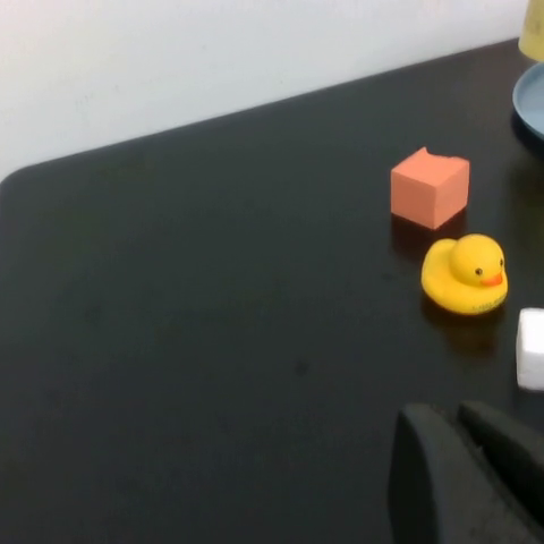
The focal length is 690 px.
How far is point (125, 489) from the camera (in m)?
0.38
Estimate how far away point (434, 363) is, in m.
0.40
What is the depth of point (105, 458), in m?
0.40
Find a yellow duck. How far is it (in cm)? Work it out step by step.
Pixel: (465, 280)
Opposite edges: (464, 236), (464, 314)
Apparent size = 314 - 236 = 78 px
Physical size ~ 4.8 cm
Depth = focal length * physical size / apparent size = 690 * 4.8 / 78 = 42.5 cm
